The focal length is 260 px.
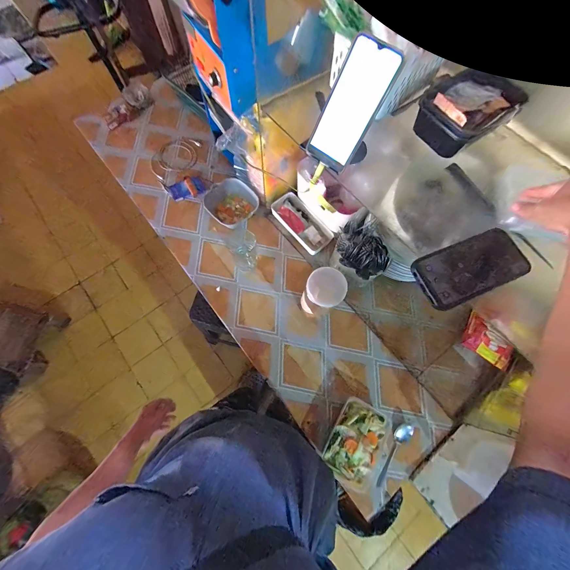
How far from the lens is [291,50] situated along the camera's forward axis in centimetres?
54.1

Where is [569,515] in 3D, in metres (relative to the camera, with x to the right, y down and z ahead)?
(0.195, 0.158, 0.176)

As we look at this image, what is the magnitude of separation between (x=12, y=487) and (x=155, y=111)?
73.19 inches

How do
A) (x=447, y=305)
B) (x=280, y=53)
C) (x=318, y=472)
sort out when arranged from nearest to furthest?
(x=447, y=305), (x=318, y=472), (x=280, y=53)

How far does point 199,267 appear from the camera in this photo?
771 millimetres

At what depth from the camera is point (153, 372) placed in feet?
4.654

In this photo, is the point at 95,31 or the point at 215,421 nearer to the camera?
the point at 215,421

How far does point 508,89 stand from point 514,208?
23.0 centimetres

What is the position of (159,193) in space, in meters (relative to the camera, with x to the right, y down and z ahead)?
(-0.410, -0.301, 0.842)

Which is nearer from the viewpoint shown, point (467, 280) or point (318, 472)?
point (467, 280)

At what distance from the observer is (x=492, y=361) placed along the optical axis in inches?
26.29

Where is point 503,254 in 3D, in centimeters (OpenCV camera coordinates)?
(33.0, -4.6, 38.8)

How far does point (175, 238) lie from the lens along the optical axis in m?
0.812

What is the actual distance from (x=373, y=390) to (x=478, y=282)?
419 mm

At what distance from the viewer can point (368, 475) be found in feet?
1.900

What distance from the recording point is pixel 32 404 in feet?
4.476

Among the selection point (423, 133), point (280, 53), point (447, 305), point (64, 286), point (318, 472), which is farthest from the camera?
point (64, 286)

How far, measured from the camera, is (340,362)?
69.3 centimetres

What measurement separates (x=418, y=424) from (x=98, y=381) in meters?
1.554

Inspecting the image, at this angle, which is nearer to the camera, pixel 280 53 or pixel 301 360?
pixel 280 53

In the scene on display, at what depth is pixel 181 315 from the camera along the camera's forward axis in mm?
1546

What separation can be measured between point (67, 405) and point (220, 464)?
154.5 cm

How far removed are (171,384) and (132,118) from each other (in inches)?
48.34
